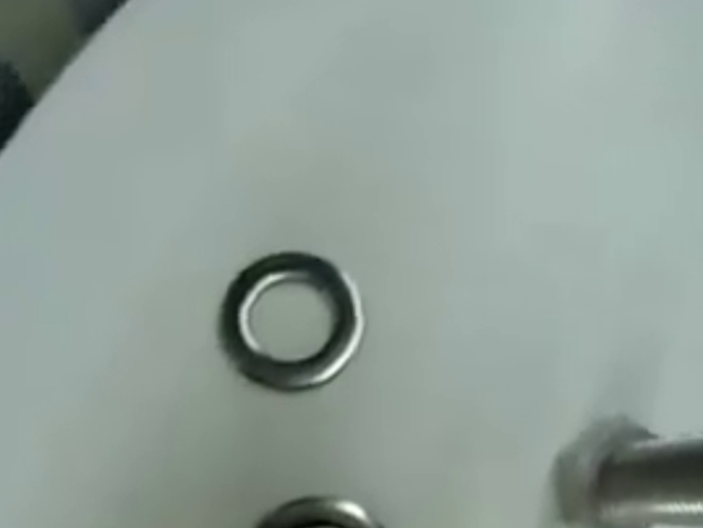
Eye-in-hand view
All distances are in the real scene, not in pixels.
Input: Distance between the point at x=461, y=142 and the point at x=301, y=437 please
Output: 9.7 centimetres.
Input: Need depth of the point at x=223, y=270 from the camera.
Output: 14.3 centimetres.
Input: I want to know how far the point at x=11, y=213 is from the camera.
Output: 14.7 centimetres.
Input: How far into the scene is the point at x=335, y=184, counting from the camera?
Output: 15.5 centimetres.
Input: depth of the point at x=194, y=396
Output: 12.9 centimetres.
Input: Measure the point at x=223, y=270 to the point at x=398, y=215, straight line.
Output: 4.9 centimetres.
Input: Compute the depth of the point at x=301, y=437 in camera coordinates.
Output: 12.7 centimetres.
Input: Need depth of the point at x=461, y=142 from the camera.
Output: 16.3 centimetres.
